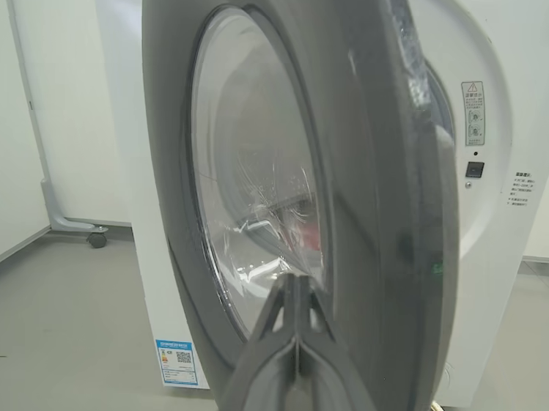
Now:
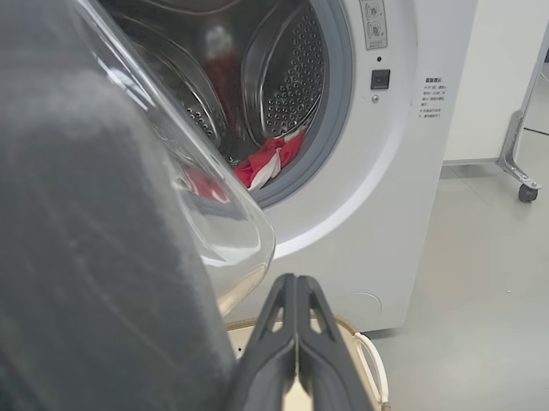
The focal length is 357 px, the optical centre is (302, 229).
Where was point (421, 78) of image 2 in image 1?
[512, 171]
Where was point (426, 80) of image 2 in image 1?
[517, 174]
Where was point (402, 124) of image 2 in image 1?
[491, 208]
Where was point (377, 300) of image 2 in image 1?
[449, 373]
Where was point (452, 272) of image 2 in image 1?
[525, 367]
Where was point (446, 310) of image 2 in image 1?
[517, 404]
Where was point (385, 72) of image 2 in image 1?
[480, 164]
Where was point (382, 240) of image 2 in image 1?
[461, 312]
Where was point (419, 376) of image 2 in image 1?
out of view
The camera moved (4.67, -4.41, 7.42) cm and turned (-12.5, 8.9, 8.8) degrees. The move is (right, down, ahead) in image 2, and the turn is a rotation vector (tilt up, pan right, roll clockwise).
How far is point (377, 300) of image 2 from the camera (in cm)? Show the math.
Match in image 1: (449, 373)
Lens distortion: small
Corrected for the turn = (449, 373) rotated by (12.5, -8.9, -8.8) degrees = (394, 267)
Shift in y = 267 − 300 = -33 px
Pixels from centre = 267 − 229 = 38 px
Depth = (focal length × move down − pixels from centre × move ahead) ÷ shift = (357 × (-4.41) − 38 × 7.42) ÷ (-33) = (-1574.37 − 281.96) ÷ (-33) = -1856.33 ÷ (-33) = 56.3 cm
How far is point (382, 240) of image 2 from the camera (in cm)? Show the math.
Match in image 1: (461, 312)
Lens distortion: small
Corrected for the turn = (461, 312) rotated by (12.5, -8.9, -8.8) degrees = (400, 211)
Shift in y = 211 − 240 = -29 px
Pixels from centre = 211 − 229 = -18 px
Depth = (focal length × move down − pixels from centre × move ahead) ÷ shift = (357 × (-4.41) − (-18) × 7.42) ÷ (-29) = (-1574.37 − (-133.56)) ÷ (-29) = -1440.81 ÷ (-29) = 49.7 cm
